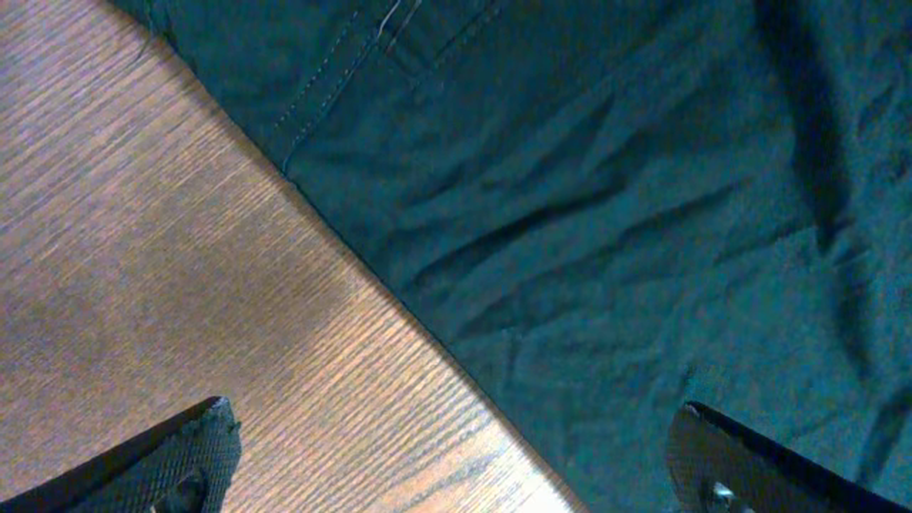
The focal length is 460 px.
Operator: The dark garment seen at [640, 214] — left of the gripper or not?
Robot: No
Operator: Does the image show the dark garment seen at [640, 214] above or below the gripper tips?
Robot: Above
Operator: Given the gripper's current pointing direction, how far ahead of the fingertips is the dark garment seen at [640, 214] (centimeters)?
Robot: 12.5 centimeters
